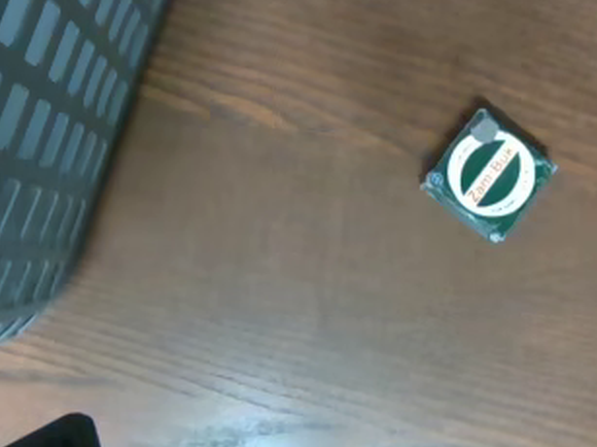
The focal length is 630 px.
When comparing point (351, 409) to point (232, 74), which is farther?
point (232, 74)

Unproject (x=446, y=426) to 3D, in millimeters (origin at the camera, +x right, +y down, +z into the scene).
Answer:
(97, 133, 403)

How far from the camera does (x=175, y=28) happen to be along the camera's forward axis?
44.3 centimetres

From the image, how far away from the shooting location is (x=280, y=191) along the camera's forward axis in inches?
16.78

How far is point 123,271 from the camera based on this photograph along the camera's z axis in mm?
430

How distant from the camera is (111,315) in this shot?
428 millimetres

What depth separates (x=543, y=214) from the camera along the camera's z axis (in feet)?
1.345

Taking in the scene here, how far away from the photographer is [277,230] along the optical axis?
1.392 ft

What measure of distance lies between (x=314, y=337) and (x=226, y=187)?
114 millimetres

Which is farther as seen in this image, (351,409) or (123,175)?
(123,175)

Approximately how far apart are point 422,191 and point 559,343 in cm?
13.7

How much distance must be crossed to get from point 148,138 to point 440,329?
0.753 ft

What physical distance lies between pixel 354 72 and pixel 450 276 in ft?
0.500

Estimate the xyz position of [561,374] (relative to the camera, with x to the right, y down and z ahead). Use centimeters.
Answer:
(17.5, 10.1, 39.9)

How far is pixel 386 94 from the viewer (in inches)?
16.80

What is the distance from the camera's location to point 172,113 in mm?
437

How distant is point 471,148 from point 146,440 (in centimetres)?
27.8

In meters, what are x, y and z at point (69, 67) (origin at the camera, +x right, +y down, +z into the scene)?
(-0.101, -0.070, 0.302)

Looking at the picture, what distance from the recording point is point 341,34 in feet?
1.422

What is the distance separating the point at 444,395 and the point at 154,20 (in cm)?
29.9
